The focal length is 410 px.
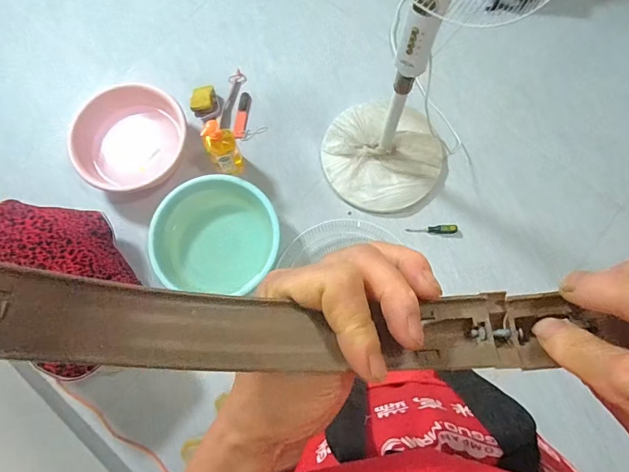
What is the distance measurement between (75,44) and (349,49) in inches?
41.61

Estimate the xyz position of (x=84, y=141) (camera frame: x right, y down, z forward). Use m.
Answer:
(-0.805, -0.330, 1.406)

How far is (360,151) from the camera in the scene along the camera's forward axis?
53.40 inches

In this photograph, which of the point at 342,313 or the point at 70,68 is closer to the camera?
the point at 342,313

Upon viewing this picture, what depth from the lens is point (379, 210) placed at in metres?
1.350

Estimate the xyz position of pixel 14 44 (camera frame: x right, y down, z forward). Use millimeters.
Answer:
(-1149, -733, 1528)

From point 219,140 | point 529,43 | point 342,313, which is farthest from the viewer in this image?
point 529,43

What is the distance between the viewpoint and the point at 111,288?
155 mm

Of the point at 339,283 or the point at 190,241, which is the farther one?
the point at 190,241

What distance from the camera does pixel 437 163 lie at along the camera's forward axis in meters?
1.400

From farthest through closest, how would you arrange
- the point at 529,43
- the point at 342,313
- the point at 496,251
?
the point at 529,43 > the point at 496,251 > the point at 342,313

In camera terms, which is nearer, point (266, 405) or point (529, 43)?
point (266, 405)

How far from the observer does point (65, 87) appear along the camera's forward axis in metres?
1.502

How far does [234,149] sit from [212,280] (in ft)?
1.400

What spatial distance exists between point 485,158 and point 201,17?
3.888 ft

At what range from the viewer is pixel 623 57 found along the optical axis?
1.529 m

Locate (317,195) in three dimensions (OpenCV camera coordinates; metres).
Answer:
(0.008, -0.141, 1.420)

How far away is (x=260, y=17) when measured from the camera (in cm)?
153.5

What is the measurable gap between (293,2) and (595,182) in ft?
4.200

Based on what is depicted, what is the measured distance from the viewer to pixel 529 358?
0.172m

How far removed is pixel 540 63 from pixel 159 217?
4.725 feet

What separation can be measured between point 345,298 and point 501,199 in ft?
4.584

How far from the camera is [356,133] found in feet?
4.489
